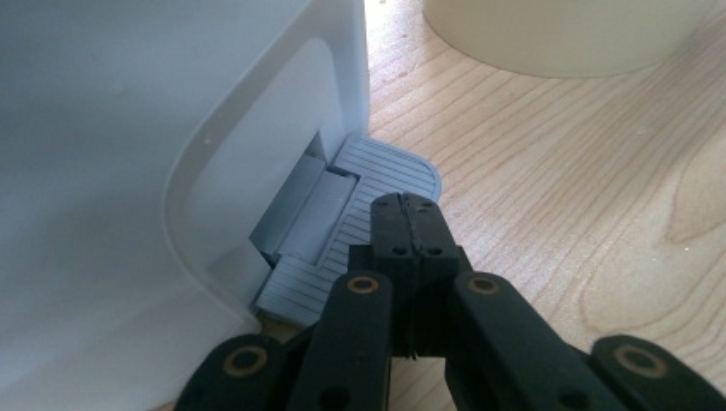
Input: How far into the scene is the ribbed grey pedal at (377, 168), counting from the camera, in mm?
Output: 132 mm
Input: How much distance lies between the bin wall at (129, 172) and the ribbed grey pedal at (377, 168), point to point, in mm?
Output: 87 mm
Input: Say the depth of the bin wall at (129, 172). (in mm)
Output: 55 mm
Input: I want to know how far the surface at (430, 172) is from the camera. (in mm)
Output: 133 mm
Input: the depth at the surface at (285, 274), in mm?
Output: 95 mm
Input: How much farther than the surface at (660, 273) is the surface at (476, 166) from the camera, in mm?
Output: 28 mm
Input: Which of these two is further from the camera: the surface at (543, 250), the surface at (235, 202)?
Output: the surface at (543, 250)
